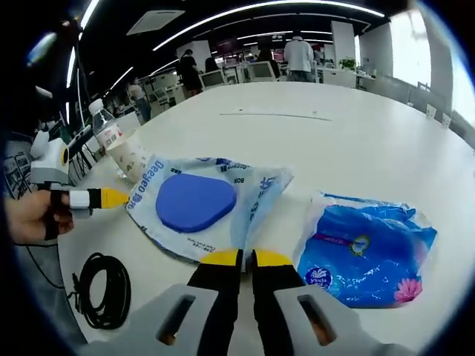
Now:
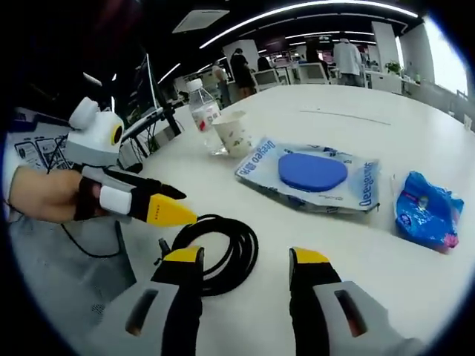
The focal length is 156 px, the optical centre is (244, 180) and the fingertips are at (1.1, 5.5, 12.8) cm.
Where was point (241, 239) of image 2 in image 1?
[117, 276]
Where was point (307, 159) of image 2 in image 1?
[190, 182]
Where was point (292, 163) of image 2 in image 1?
[171, 191]
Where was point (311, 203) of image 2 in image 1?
[173, 252]
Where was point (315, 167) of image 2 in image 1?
[196, 193]
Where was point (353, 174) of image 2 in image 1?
[243, 201]
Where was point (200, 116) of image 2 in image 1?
[100, 140]
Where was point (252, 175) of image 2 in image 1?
[136, 209]
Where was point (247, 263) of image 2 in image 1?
[122, 305]
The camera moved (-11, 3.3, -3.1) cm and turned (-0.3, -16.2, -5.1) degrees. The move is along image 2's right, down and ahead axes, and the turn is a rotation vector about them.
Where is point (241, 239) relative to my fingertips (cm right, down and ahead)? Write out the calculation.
Same point in image 1: (117, 276)
Lens distortion: too large to triangulate
Depth: about 16.2 cm
Right of the camera: about -0.3 cm
Down from the camera: about 6.5 cm
From the fingertips = (right, down, depth) - fingertips = (-0.3, 6.5, 16.2) - (1.1, 5.5, 12.8) = (-1.4, 1.0, 3.4) cm
Is that point where the fingertips would close? no
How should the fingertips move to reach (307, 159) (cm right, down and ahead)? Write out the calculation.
Same point in image 1: (190, 182)
Lens distortion: too large to triangulate
Depth: about 22.9 cm
Right of the camera: about 9.8 cm
Down from the camera: about -3.2 cm
From the fingertips = (right, down, depth) - fingertips = (9.8, -3.2, 22.9) - (1.1, 5.5, 12.8) = (8.7, -8.7, 10.1) cm
Is that point where the fingertips would close? no
